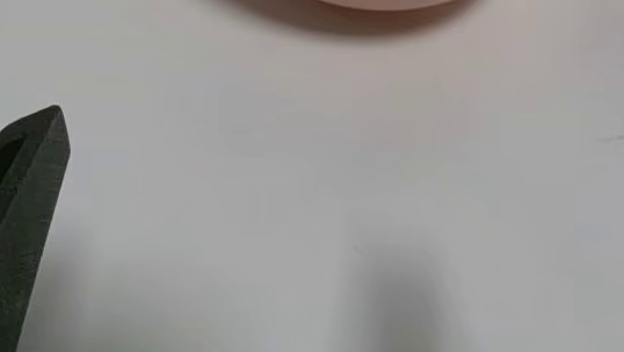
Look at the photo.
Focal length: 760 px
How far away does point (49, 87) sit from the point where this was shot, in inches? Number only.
9.8
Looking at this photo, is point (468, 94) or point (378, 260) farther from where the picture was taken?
point (468, 94)
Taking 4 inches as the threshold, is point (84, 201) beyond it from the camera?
yes
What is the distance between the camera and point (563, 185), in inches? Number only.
9.9
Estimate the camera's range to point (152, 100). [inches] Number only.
9.9
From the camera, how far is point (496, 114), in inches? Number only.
10.5
